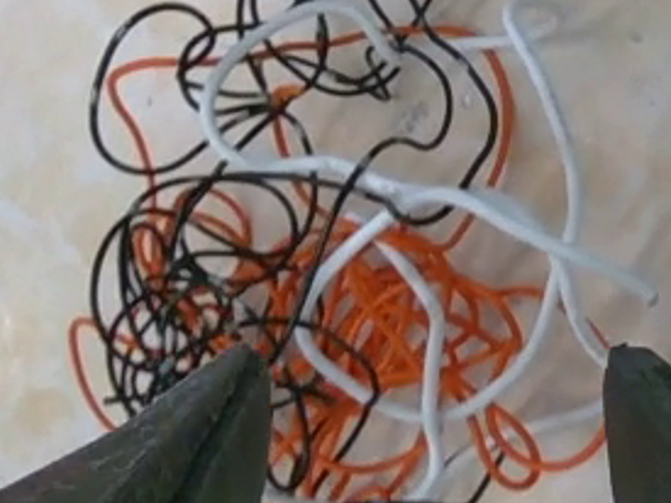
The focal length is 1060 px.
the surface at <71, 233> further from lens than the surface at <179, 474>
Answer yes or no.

Yes.

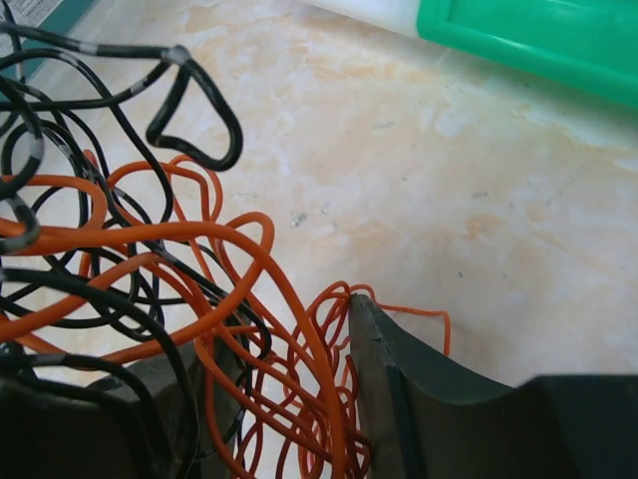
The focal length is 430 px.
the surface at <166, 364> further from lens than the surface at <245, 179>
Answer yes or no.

No.

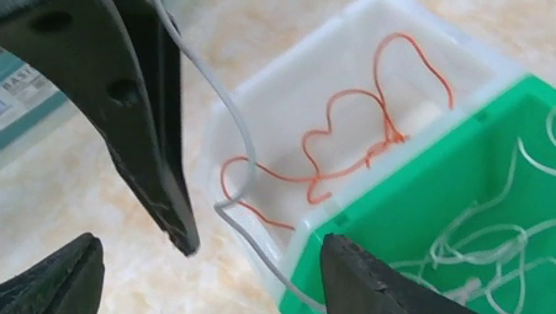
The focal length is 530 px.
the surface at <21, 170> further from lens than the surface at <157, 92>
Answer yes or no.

Yes.

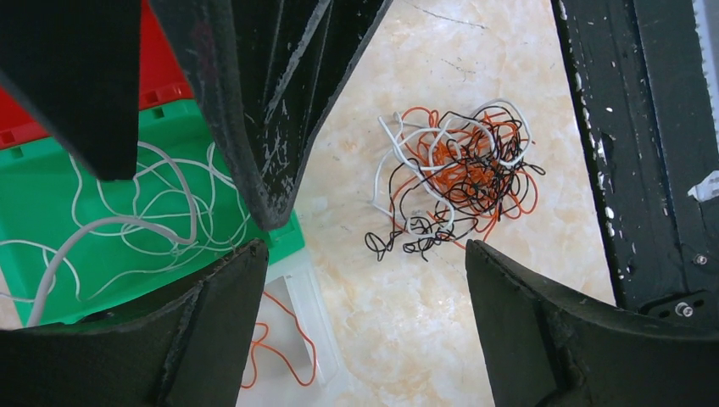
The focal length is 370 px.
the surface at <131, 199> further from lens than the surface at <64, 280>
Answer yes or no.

Yes.

